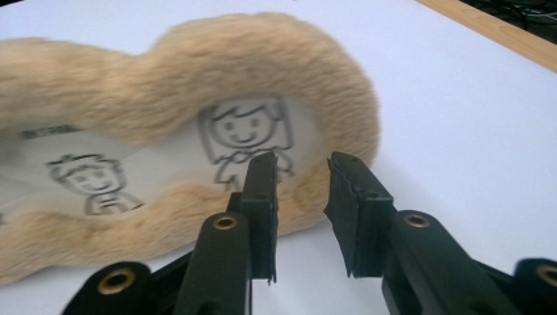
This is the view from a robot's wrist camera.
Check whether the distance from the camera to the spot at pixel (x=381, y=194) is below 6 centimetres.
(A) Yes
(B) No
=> (B)
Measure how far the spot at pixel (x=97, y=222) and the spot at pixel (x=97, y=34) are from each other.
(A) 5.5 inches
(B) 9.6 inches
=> (B)
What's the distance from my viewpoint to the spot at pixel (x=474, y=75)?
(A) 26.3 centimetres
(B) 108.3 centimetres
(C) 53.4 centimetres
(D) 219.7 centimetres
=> (A)
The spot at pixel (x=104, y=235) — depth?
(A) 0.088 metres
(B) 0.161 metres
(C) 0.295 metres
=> (B)
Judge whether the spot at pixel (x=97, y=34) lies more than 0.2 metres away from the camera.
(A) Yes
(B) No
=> (A)
